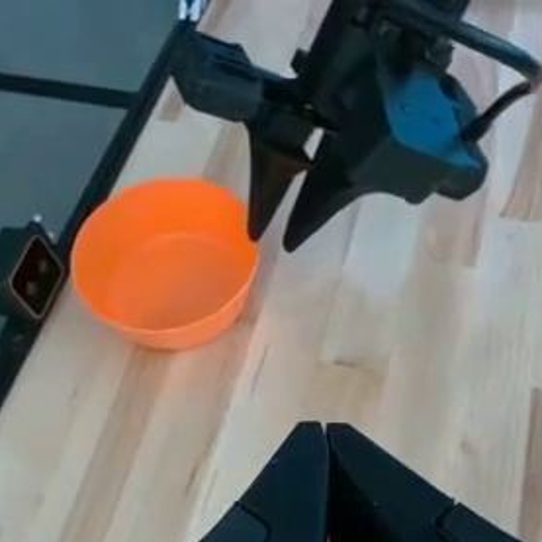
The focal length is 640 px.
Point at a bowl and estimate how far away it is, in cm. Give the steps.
Position in the image: (163, 259)
Opposite edges: (71, 264), (257, 264)
Span in pixels = 257 − 71 = 186 px
True span ≈ 11.8 cm
Distance = focal length × true span ÷ span in pixels = 640 × 11.8 ÷ 186 = 40.6 cm
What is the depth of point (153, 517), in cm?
36.4
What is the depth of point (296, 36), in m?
0.560
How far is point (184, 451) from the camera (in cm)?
38.3
